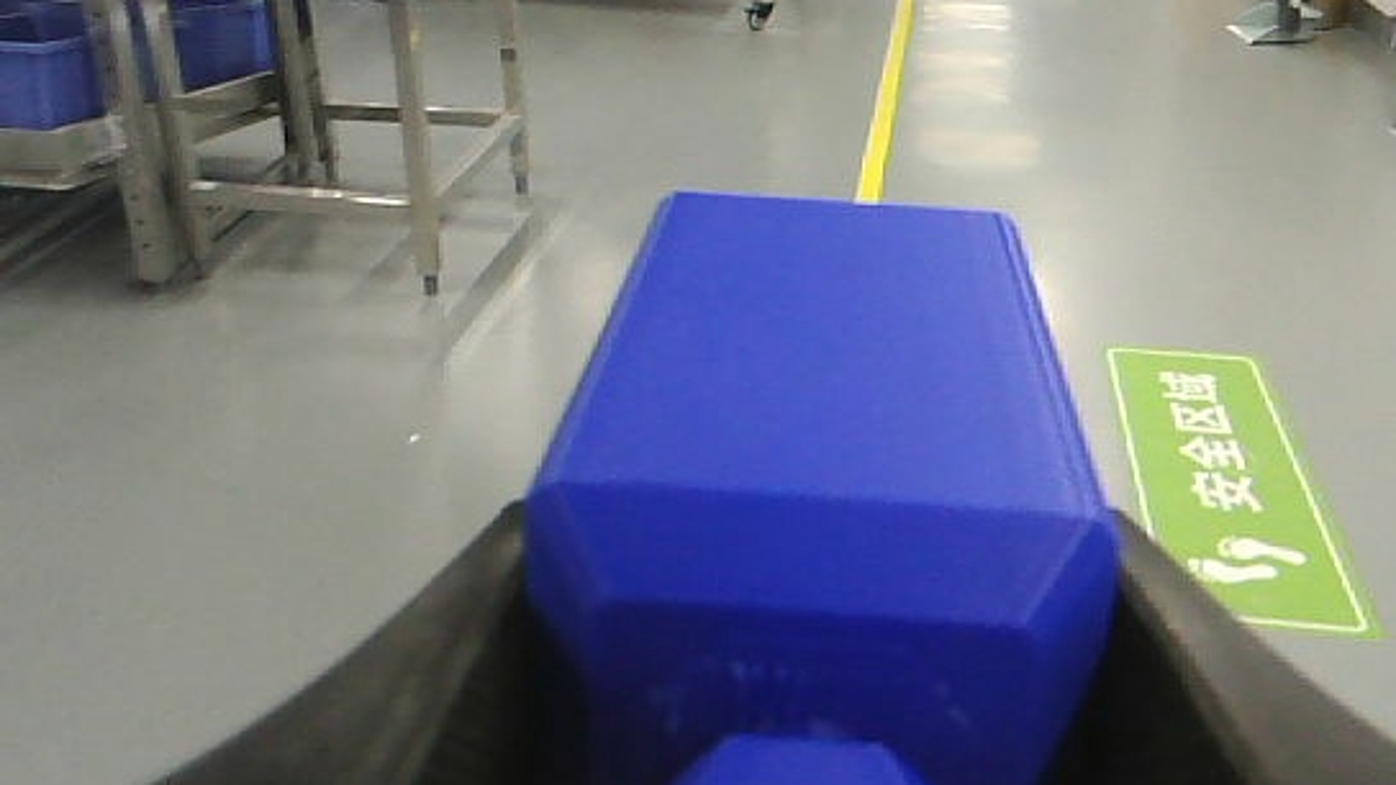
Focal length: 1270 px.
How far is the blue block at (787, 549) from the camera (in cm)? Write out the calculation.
Actual size ≈ 4.4 cm
Opposite edges: (527, 565), (1111, 531)
Size in pixels = sqrt((1111 - 527)^2 + (565 - 531)^2) = 585 px
Depth = focal length * actual size / size in pixels = 1270 * 4.4 / 585 = 9.6 cm
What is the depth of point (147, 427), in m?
2.01
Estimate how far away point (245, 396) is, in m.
2.10
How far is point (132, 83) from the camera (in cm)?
228.9
